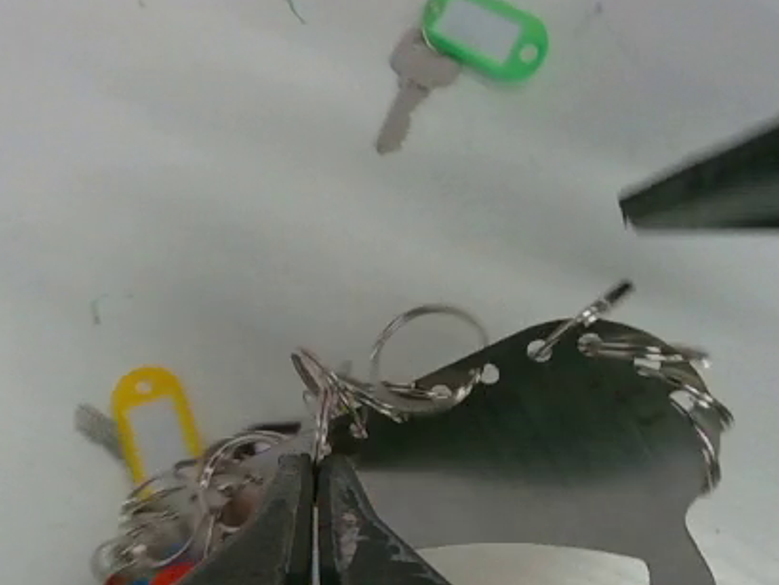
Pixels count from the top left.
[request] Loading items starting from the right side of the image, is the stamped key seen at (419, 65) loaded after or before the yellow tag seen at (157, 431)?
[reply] before
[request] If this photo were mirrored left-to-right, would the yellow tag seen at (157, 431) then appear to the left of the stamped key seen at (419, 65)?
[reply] no
